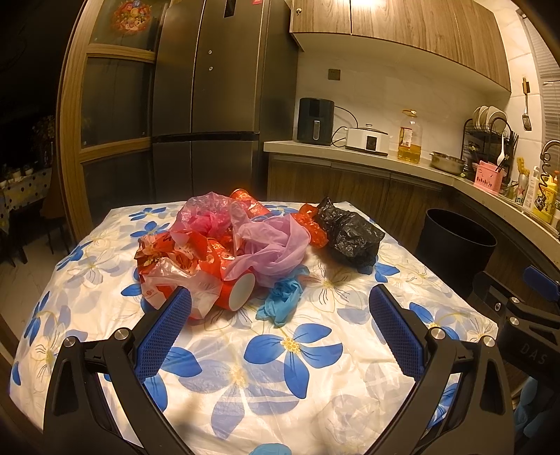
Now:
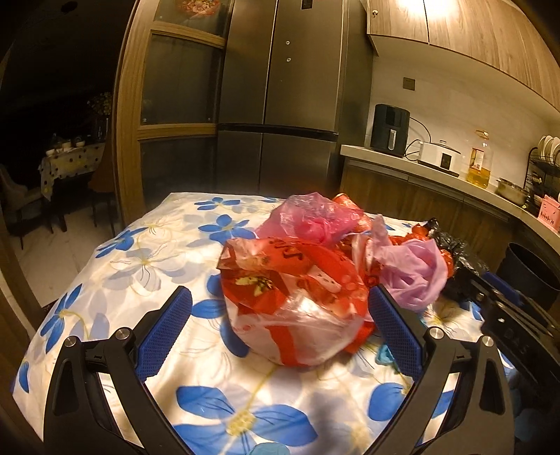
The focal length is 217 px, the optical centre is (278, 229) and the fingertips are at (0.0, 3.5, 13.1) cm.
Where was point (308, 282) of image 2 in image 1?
[180, 256]
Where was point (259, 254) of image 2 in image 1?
[154, 242]
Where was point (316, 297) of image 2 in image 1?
[183, 265]
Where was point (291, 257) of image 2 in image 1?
[166, 240]
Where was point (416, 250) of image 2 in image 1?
[276, 224]
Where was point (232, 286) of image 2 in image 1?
[142, 268]
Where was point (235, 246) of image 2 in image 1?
[144, 240]
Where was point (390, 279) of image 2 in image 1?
[252, 249]
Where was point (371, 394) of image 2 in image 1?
[248, 342]
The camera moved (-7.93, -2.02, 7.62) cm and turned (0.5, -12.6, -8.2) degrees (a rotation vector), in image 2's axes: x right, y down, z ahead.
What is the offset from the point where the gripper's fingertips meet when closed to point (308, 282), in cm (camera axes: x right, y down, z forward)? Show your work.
Same point in image 1: (180, 256)
Lens distortion: too large to triangulate
Depth by eye ≈ 13.7 cm
Right of the camera ≈ 1.9 cm
Down from the camera ≈ 3.5 cm
Offset = (right, down, depth) − fingertips = (1.9, 3.5, 13.7) − (0.0, 3.5, 13.1) = (1.9, 0.0, 0.6) cm
If I closed now, would that point be between the fingertips? maybe
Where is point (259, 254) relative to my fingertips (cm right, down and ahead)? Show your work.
Same point in image 1: (154, 242)
Lens distortion: too large to triangulate
Depth by eye ≈ 17.5 cm
Right of the camera = (x − centre x) × depth / focal length = (259 − 278) × 17.5 / 217 = -1.5 cm
Down from the camera = (y − centre y) × depth / focal length = (254 − 229) × 17.5 / 217 = 2.0 cm
Offset = (right, down, depth) − fingertips = (-1.5, 2.0, 17.5) − (0.0, 3.5, 13.1) = (-1.5, -1.5, 4.4) cm
If I closed now, would that point be between the fingertips? no
